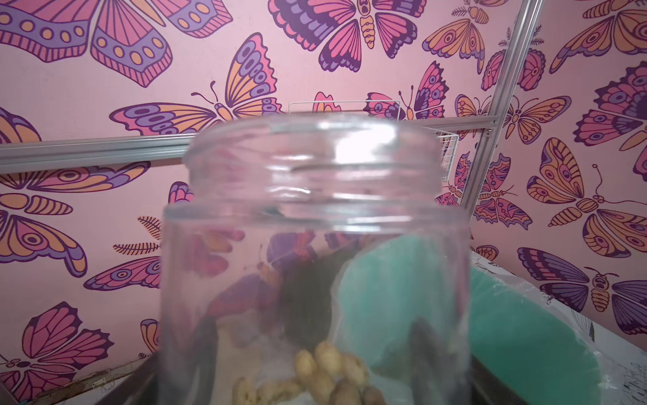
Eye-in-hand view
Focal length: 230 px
Work out how far point 504,293 is from point 390,116. (in cm)
40.7 cm
Camera-wise, point 373,102 or point 263,52, which is closer?
point 263,52
depth from camera for point 180,167
(in cm)
38.7 cm
What is the distance between the camera and point 390,116 in cm?
55.6 cm
closer to camera: point 80,304 or point 462,179?
point 80,304
How far is point 504,293 from where the picture was taken in cm?
28.7 cm
Estimate how far point 263,52 lies from point 373,102 in the physical scene. (in cm)
26.2 cm
